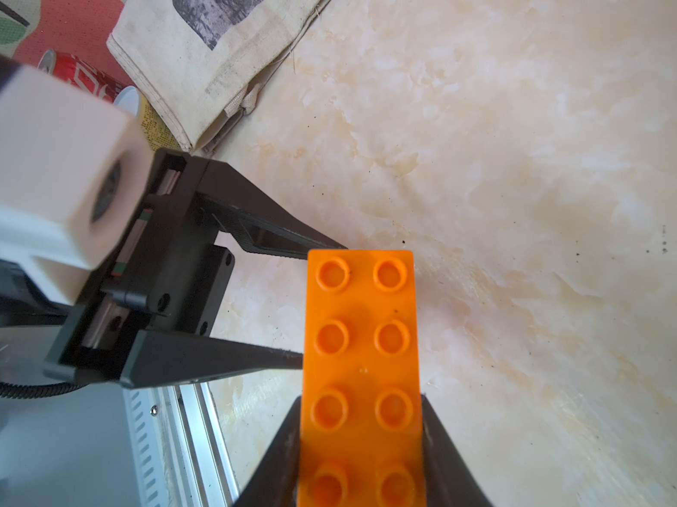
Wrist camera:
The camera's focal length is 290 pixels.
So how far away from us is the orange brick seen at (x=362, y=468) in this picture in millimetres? approximately 68mm
